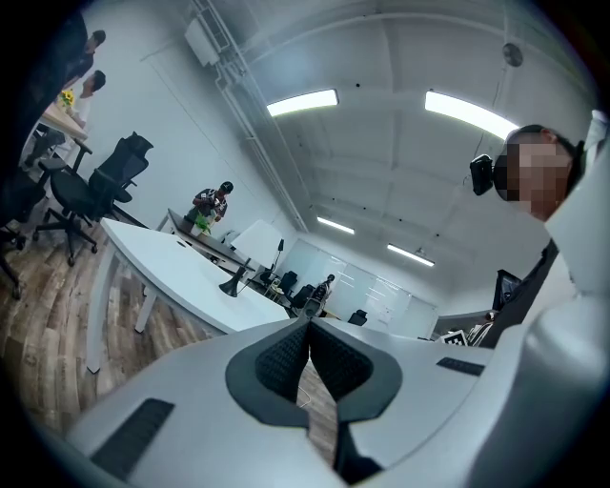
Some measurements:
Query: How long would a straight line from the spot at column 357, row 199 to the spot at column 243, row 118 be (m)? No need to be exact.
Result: 3.5 m.
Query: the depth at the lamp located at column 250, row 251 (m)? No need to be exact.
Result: 0.6 m.
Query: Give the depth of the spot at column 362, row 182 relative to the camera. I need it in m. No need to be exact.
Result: 3.4 m.
